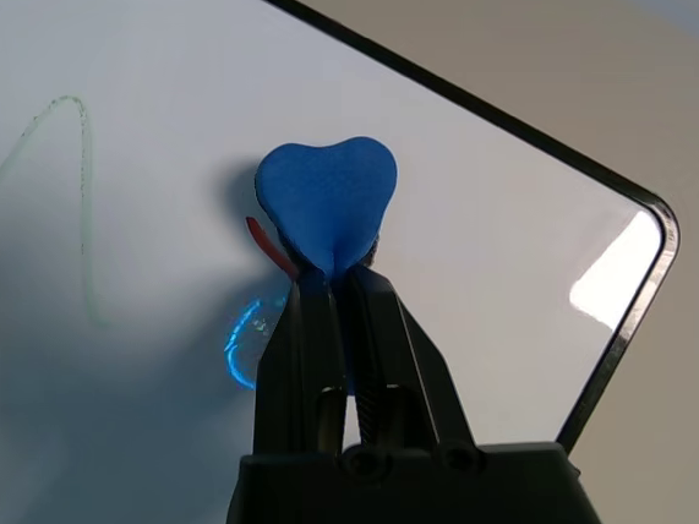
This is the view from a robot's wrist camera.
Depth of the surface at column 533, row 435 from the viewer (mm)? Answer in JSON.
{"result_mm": 185}
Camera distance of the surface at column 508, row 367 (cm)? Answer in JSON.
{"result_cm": 18.7}
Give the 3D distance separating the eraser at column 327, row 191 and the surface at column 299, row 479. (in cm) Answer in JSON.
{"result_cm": 8.4}
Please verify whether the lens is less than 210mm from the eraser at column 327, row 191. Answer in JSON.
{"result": true}
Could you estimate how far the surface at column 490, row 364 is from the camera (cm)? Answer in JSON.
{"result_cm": 18.6}
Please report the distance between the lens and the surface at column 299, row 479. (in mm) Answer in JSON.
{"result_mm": 67}
